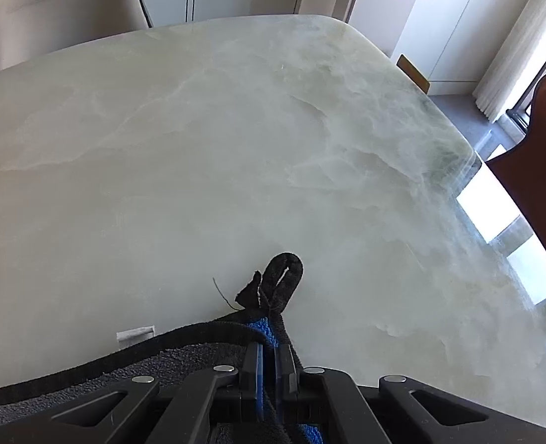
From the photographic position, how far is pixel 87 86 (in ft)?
0.904

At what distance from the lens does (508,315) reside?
220mm

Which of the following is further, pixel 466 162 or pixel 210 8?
pixel 210 8

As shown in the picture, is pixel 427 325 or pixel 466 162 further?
pixel 466 162

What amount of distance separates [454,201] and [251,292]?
0.182 metres

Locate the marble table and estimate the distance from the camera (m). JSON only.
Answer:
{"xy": [167, 153], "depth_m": 0.245}

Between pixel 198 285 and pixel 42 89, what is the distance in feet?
0.769

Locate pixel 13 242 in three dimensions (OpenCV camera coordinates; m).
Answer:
(-0.159, 0.008, 0.189)

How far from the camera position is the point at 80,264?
0.190 meters

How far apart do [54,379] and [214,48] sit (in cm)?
30.8

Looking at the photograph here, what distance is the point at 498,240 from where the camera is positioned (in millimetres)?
256

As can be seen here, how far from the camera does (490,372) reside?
0.193m

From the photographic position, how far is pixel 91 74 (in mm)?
285

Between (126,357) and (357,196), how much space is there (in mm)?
177

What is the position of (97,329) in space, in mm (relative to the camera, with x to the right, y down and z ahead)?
(-91, 54, 172)

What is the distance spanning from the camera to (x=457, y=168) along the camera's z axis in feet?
0.959

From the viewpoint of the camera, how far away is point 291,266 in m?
0.204

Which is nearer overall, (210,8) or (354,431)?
(354,431)
